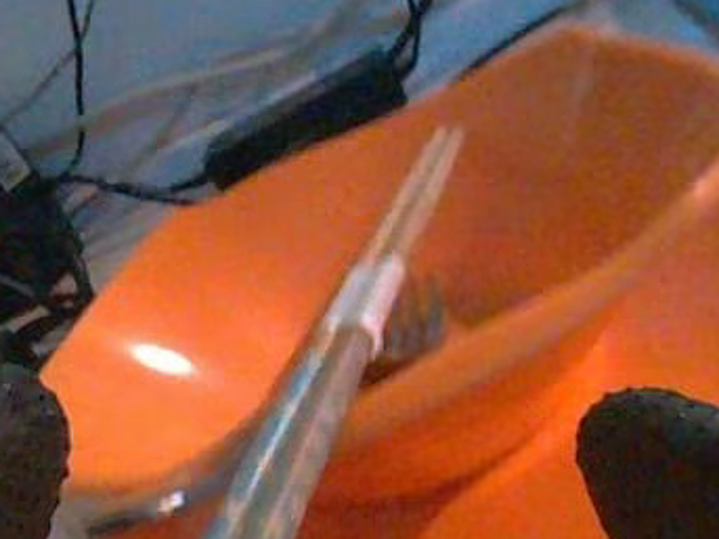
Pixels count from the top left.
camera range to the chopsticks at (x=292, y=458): 4.8in.
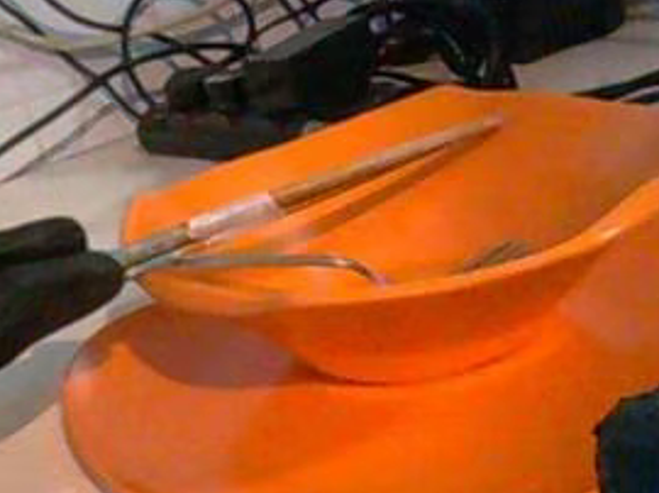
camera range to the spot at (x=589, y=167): 13.6in.
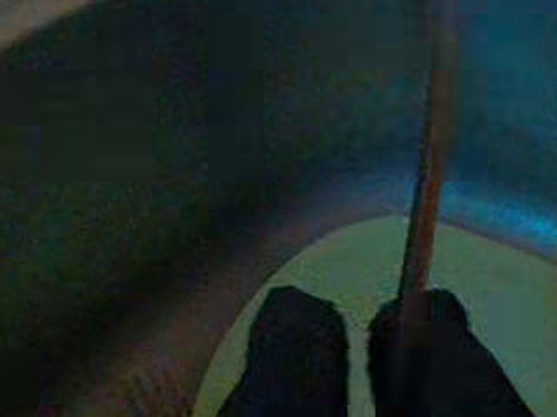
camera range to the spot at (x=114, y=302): 11.9in.
